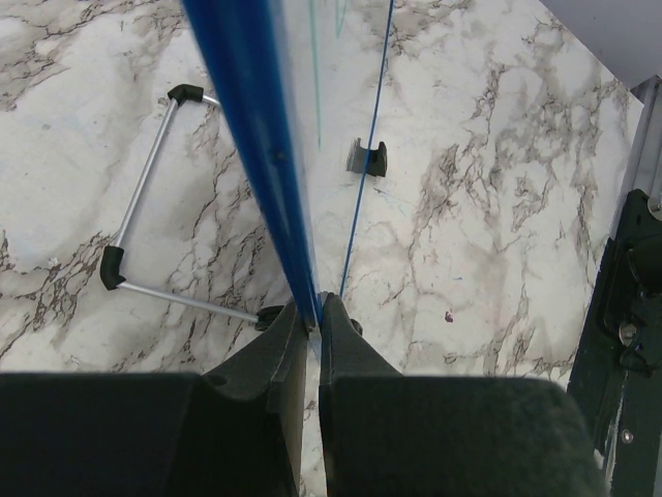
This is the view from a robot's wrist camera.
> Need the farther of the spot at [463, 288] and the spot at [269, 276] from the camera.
the spot at [463, 288]
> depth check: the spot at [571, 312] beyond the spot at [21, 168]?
yes
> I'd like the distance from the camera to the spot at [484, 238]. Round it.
roughly 37 centimetres
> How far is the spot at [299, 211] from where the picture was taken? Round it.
roughly 7 centimetres
